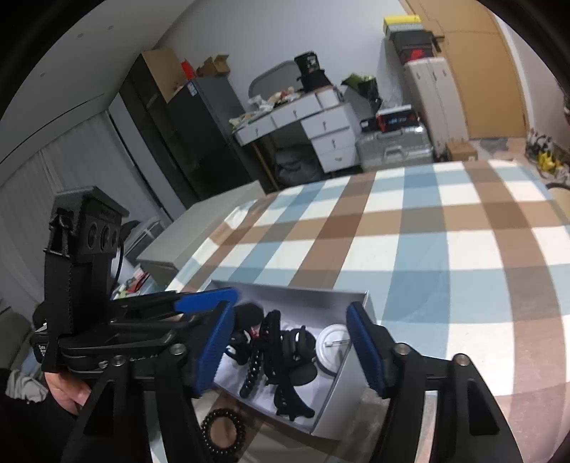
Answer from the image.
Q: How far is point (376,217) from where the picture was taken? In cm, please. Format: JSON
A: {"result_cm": 31.0}
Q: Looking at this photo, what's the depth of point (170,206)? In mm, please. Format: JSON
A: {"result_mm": 2800}
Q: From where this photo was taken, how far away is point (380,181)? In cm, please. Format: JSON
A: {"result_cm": 39.5}
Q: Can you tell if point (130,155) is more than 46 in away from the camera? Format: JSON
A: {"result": true}
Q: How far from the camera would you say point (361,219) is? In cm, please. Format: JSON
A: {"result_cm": 32.4}
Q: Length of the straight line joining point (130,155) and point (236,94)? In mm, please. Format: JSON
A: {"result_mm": 1845}
